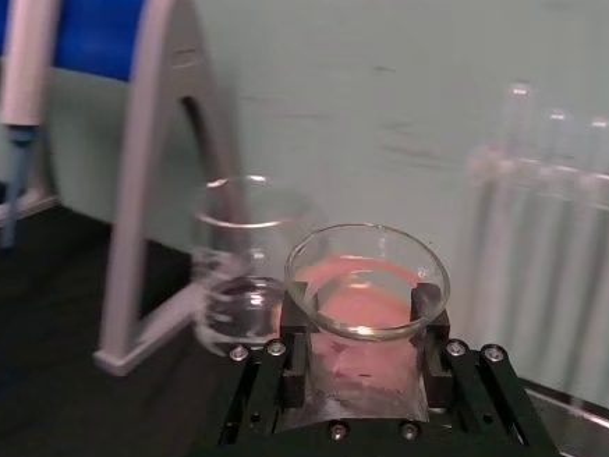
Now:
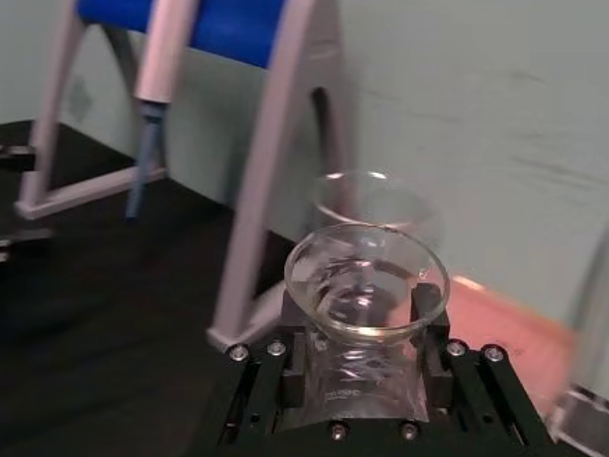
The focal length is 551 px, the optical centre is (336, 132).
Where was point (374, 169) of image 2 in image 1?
[255, 173]
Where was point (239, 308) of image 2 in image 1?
[124, 327]
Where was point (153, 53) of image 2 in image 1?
[13, 75]
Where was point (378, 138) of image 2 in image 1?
[259, 142]
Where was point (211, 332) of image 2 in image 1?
[98, 355]
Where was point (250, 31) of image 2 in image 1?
[111, 45]
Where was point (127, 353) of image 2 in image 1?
[7, 388]
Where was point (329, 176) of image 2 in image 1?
[209, 184]
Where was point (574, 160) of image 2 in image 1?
[436, 144]
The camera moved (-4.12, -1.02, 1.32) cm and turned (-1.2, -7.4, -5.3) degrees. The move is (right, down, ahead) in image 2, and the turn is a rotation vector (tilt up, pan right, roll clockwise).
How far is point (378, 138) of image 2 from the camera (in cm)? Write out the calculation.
Same point in image 1: (259, 142)
Lens distortion: small
Without the rotation = (259, 142) rotated by (1.2, 7.4, 5.3) degrees = (331, 127)
Parallax in x = 331 − 378 = -47 px
Pixels from centre = 331 − 336 = -5 px
Depth = (focal length × move right − pixels from centre × move ahead) ÷ parallax = (551 × (-4.12) − (-5) × 1.32) ÷ (-47) = (-2270.12 − (-6.6)) ÷ (-47) = -2263.52 ÷ (-47) = 48.2 cm
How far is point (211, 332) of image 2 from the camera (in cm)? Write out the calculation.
Same point in image 1: (98, 355)
Lens distortion: small
Without the rotation = (98, 355) rotated by (1.2, 7.4, 5.3) degrees = (162, 313)
Parallax in x = 162 − 211 = -49 px
Pixels from centre = 162 − 336 = -174 px
Depth = (focal length × move right − pixels from centre × move ahead) ÷ parallax = (551 × (-4.12) − (-174) × 1.32) ÷ (-49) = (-2270.12 − (-229.68)) ÷ (-49) = -2040.44 ÷ (-49) = 41.6 cm
